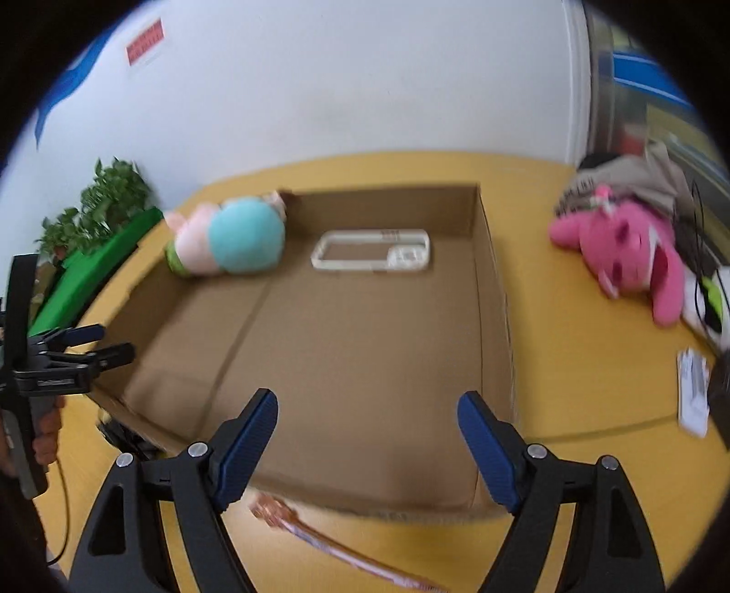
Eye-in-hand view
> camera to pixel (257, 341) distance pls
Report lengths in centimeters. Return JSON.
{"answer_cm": 28.7}
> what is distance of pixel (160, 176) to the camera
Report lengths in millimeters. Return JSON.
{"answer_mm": 840}
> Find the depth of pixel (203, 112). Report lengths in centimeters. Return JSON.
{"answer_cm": 64.9}
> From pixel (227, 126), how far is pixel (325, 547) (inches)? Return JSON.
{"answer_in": 41.8}
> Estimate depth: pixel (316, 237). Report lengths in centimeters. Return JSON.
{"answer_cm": 39.8}
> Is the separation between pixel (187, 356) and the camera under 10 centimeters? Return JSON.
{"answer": false}
